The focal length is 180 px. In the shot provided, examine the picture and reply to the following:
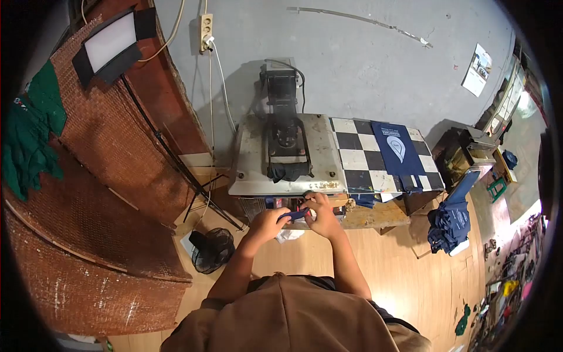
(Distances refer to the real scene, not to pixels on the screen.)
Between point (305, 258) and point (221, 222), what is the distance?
0.801m

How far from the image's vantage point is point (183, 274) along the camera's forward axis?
110.8 cm

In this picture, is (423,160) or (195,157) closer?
(423,160)

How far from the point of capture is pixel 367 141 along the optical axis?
93.7cm

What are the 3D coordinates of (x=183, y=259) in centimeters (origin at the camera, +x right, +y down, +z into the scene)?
(-87.1, 77.7, 134.8)

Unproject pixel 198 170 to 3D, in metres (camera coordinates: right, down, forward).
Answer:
(-0.869, -0.042, 1.813)

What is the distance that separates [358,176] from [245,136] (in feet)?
1.817

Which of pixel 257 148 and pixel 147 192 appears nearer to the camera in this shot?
pixel 257 148

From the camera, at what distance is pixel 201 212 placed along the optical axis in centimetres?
155.9

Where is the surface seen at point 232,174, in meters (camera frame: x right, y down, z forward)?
(-0.151, -0.001, 0.586)

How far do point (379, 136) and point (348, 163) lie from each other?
0.348m

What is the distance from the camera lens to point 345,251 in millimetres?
410

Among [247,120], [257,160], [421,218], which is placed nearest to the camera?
[257,160]

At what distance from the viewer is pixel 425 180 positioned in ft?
2.596

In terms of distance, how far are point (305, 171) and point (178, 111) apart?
3.862ft

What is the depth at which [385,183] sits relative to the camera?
78.0 cm

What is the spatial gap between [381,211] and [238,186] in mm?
1129

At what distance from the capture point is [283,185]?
0.551 m

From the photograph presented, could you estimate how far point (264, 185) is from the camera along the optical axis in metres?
0.552

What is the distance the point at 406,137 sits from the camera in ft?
3.208

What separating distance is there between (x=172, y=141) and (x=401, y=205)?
2149 millimetres

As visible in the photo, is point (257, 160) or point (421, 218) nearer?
point (257, 160)

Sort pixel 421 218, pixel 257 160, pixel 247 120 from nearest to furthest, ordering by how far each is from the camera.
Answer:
pixel 257 160
pixel 247 120
pixel 421 218
